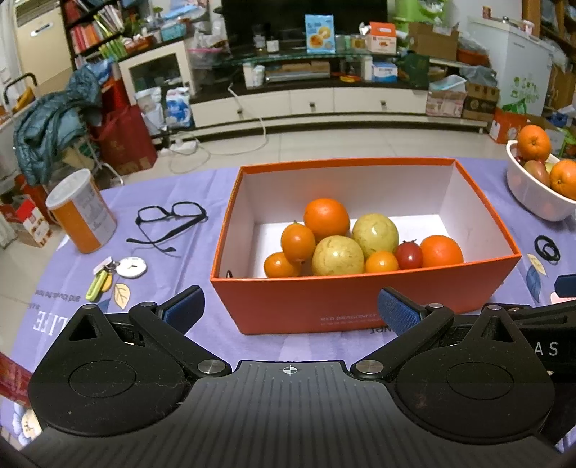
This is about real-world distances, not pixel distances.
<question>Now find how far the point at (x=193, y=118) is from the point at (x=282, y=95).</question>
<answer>53.5 cm.</answer>
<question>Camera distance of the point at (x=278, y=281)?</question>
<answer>19.7 cm.</answer>
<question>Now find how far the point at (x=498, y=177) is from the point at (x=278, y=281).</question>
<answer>52.3 cm.</answer>
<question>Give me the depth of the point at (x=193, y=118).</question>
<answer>141.2 cm.</answer>
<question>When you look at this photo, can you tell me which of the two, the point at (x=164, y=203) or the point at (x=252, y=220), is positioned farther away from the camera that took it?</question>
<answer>The point at (x=164, y=203).</answer>
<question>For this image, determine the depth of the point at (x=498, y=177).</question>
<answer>44.0 cm.</answer>
